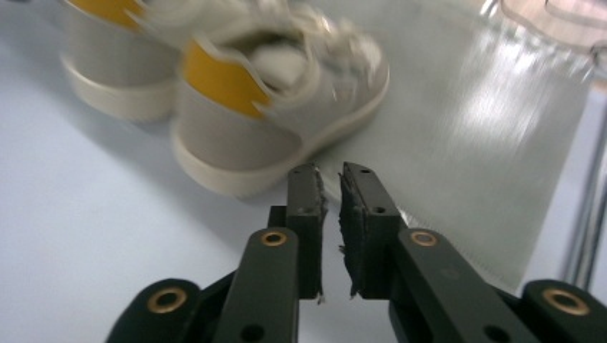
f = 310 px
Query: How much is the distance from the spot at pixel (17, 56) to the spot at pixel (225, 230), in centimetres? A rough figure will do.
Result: 19 centimeters.
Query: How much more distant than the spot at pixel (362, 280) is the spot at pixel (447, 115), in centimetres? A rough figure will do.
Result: 15 centimeters.
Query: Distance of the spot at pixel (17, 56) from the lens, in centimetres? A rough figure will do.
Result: 21 centimeters.
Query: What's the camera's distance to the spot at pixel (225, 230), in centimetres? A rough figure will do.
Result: 17 centimeters.
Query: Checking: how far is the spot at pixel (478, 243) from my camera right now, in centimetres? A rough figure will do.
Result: 18 centimeters.
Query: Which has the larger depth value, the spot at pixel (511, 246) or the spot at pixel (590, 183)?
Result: The spot at pixel (590, 183).
